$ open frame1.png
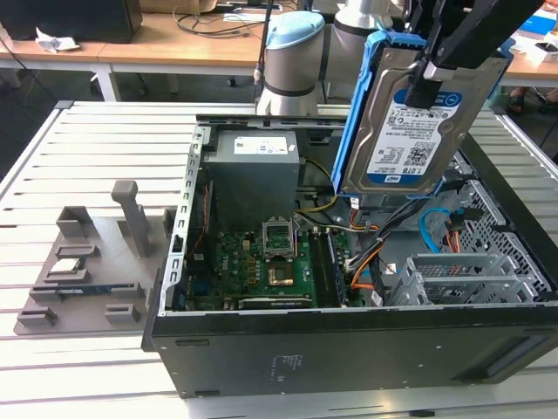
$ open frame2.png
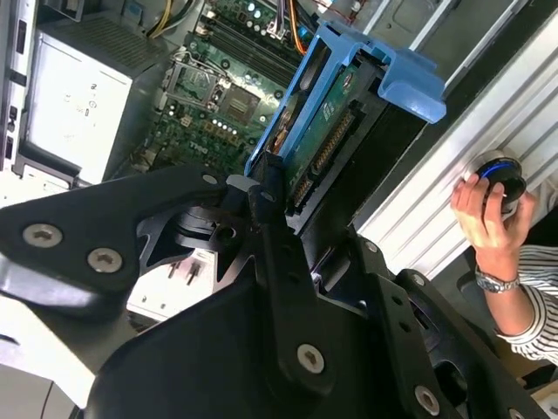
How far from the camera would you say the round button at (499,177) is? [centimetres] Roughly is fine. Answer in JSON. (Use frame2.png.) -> {"answer_cm": 47}
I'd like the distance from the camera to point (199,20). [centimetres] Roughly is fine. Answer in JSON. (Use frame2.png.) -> {"answer_cm": 38}
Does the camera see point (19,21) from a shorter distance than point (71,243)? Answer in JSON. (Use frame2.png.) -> {"answer": false}
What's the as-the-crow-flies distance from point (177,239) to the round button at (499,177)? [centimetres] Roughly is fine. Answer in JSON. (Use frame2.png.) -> {"answer_cm": 49}
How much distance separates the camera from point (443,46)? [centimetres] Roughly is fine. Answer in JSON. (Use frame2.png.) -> {"answer_cm": 37}
